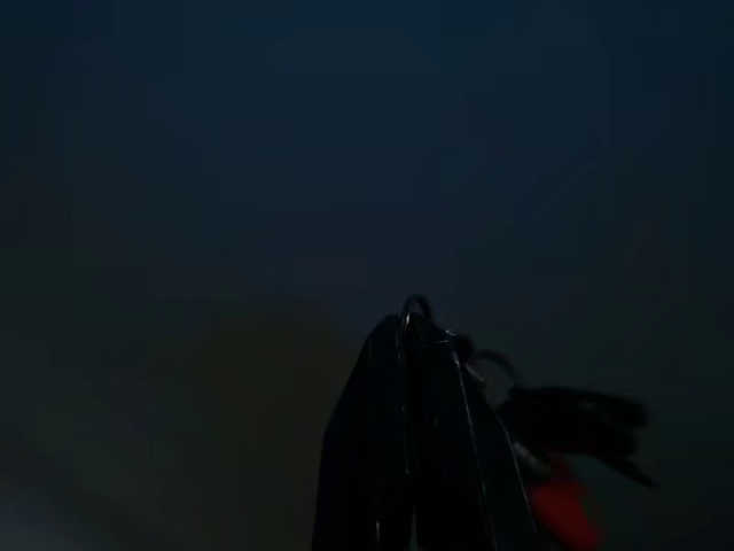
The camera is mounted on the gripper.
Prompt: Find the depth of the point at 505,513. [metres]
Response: Estimated at 0.062 metres.

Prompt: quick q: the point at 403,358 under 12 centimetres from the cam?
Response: yes

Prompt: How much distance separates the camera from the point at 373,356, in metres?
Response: The depth is 0.089 metres.

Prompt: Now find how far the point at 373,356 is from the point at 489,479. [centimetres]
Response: Estimated: 3.2 centimetres.

